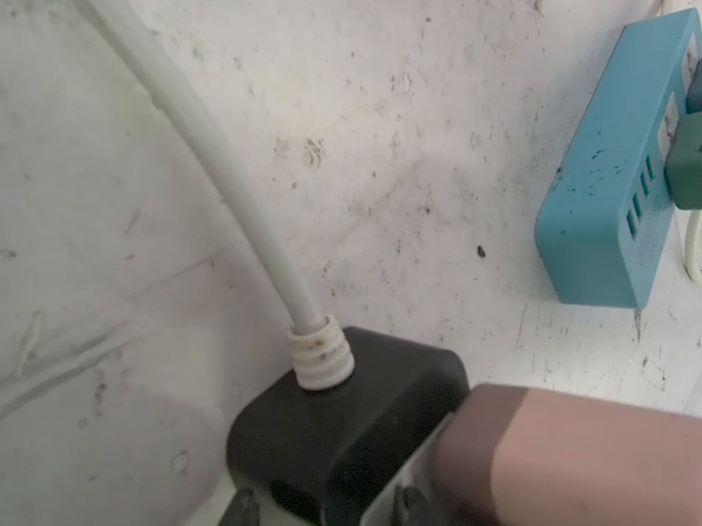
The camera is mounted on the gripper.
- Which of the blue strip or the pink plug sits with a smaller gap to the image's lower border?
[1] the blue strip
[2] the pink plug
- 2
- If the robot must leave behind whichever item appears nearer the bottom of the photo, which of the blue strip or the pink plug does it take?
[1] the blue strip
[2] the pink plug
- 1
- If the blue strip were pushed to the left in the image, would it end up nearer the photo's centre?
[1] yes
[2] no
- 1
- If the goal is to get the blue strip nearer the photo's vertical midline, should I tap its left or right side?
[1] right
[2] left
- 1
